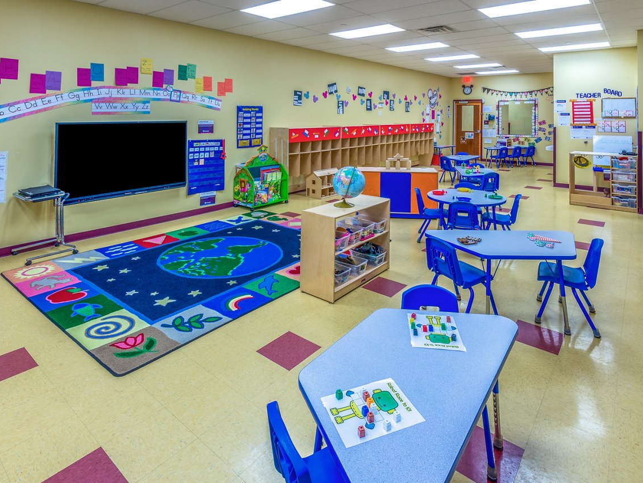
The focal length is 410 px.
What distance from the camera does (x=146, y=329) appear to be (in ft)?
11.2

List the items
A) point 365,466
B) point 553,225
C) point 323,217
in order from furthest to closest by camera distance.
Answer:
1. point 553,225
2. point 323,217
3. point 365,466

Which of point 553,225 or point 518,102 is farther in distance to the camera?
point 518,102

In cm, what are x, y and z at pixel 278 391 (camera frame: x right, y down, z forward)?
(-27, 96, 263)

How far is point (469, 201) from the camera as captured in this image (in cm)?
501

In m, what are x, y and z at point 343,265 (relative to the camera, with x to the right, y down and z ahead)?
(0.23, 0.24, 4.20)

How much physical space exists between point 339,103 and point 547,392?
8.44 metres

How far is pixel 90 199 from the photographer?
18.2ft

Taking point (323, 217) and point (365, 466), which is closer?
point (365, 466)

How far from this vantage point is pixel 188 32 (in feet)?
21.0

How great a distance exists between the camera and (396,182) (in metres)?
6.83

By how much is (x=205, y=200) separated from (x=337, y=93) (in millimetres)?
4398

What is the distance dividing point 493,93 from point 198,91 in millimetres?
11248

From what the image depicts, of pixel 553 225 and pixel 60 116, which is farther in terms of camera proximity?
pixel 553 225

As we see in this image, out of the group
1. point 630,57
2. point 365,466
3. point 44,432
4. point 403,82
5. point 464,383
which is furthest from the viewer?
point 403,82

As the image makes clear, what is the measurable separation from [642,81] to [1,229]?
9.71 m

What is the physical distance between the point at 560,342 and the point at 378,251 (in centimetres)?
199

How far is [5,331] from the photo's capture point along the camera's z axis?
339cm

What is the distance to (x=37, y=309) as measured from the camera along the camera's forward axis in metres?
3.75

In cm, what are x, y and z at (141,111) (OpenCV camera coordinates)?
(-260, -188, 604)

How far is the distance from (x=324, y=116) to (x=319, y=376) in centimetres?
848

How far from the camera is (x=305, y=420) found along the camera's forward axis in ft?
7.81

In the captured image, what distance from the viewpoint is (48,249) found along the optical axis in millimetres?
5354
